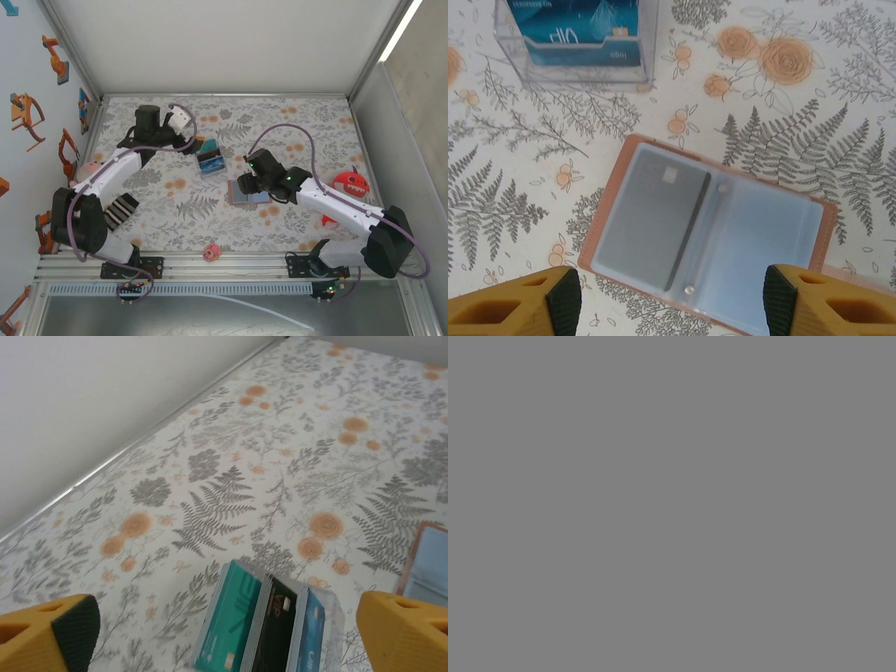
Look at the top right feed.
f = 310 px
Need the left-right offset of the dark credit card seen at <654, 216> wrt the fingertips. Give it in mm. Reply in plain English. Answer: Seen from the wrist camera, the dark credit card seen at <654, 216> is offset from the fingertips by 12 mm left.
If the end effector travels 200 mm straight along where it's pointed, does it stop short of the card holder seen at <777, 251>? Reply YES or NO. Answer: NO
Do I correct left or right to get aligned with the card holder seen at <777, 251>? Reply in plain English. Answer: The side of the gripper that the card holder seen at <777, 251> is on is the right.
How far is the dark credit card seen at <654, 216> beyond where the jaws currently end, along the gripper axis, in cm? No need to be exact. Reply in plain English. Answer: The dark credit card seen at <654, 216> lies ahead of the gripper tips, along the gripper axis, by 11 cm.
